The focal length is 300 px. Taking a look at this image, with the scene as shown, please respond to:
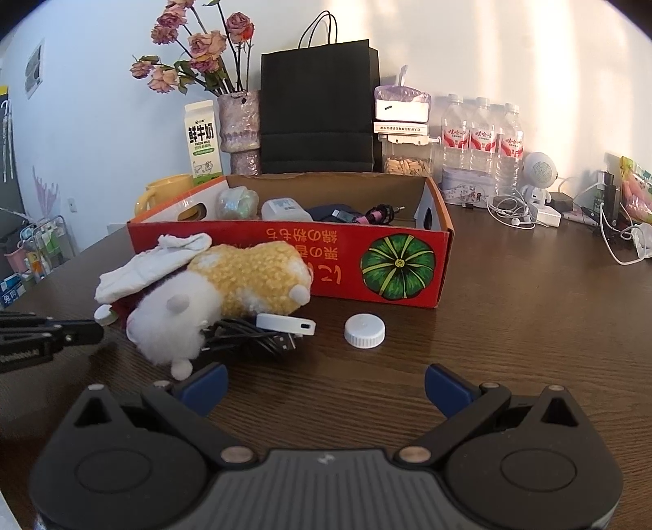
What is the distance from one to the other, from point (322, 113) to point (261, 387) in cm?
55.6

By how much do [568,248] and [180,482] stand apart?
539 millimetres

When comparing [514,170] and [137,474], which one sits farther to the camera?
[514,170]

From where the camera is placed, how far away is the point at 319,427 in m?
0.16

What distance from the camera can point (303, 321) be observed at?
0.20 metres

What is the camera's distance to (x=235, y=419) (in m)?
0.17

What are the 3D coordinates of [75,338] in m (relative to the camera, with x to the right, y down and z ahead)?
(-0.202, 0.035, 0.179)

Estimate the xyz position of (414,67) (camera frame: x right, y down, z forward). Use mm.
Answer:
(194, -505, 512)

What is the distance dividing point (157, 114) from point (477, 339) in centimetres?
108.8

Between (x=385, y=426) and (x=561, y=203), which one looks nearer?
(x=385, y=426)

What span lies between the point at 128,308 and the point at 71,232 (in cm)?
175.8

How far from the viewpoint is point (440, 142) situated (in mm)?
497

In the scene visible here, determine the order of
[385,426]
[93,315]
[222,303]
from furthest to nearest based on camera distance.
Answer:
1. [93,315]
2. [222,303]
3. [385,426]

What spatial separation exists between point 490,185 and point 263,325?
0.52m

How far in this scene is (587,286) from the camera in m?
0.27

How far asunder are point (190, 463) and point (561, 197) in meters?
0.77

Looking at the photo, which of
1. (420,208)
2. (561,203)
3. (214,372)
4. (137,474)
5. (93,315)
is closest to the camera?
(137,474)

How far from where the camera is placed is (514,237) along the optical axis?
15.62 inches

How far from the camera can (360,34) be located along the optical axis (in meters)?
0.50

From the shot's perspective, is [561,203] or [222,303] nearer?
[222,303]

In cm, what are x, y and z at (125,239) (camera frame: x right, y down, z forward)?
(-36.6, -10.1, 45.6)

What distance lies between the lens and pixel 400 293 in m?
0.25

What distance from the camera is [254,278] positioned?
0.20 metres
